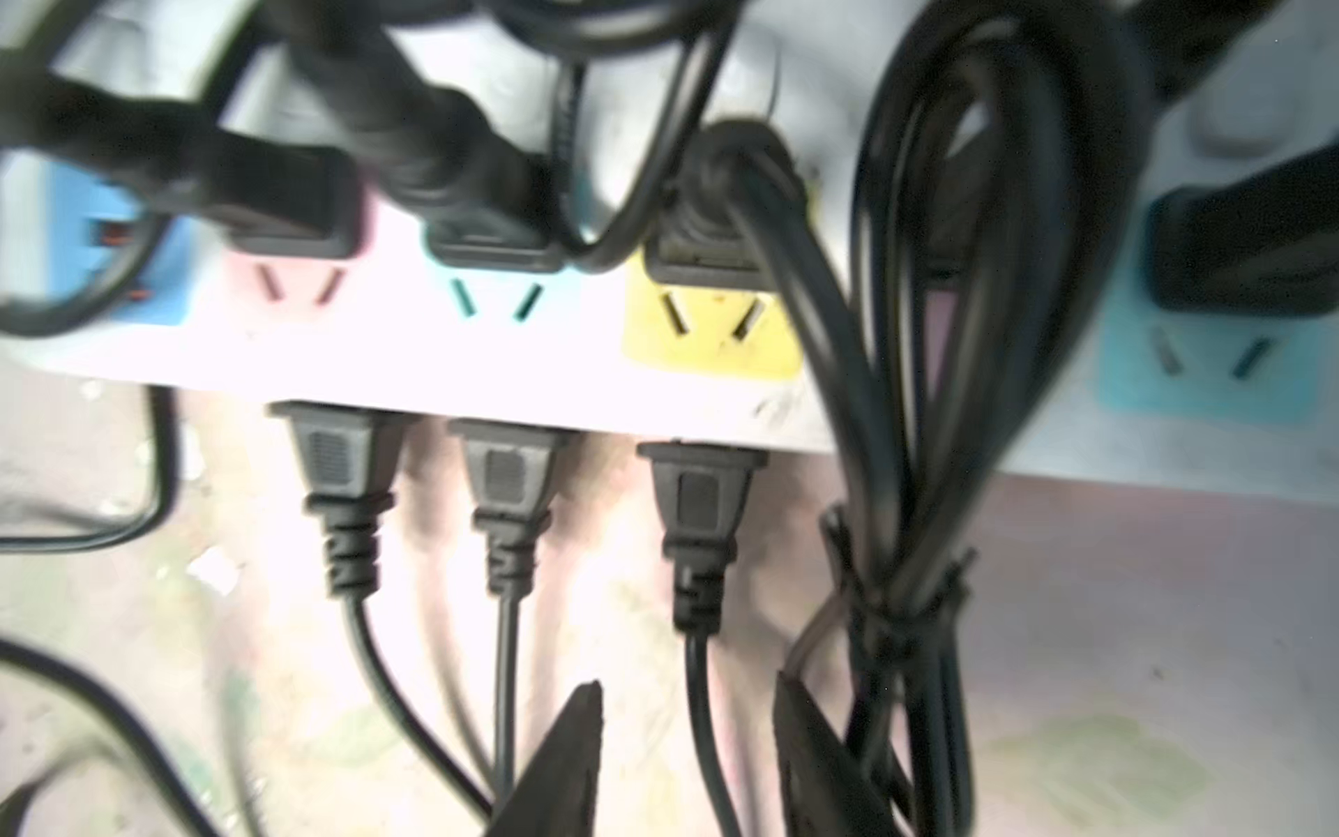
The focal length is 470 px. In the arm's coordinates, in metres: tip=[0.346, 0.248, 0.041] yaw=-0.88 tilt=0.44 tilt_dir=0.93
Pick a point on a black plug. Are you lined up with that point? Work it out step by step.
Black plug: at (699, 475)
Going straight down, the gripper lands at: (682, 660)
Error right in the image ≈ 0.004 m
Error up in the image ≈ 0.042 m
Image right, in the arm's axes = (cos(yaw), sin(yaw)) = (cos(-0.88), sin(-0.88)) = (0.637, -0.771)
Image up, in the arm's axes = (-sin(yaw), cos(yaw)) = (0.771, 0.637)
Move = error right · image right + error up · image up = 0.004 · (0.637, -0.771) + 0.042 · (0.771, 0.637) = (0.035, 0.024) m
Goal = tip + move = (0.346, 0.248) + (0.035, 0.024) = (0.381, 0.272) m
Length of the move = √(0.035² + 0.024²) = 0.042 m
Lined up (within 0.02 m)? 0.042 ≥ 0.02, so no
